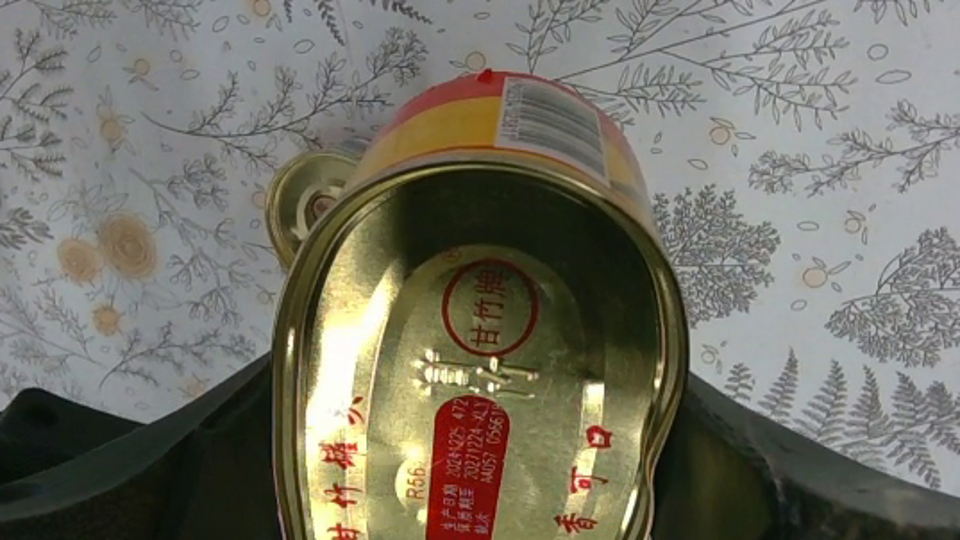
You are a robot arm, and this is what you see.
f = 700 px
If the picture stays fixed, which way must the frame move to put the fern-print cloth at (x=796, y=18) in the centre, left or right?
Right

Of the left or right border of the picture, which does the fern-print cloth at (x=796, y=18) sit nearer to?
Right

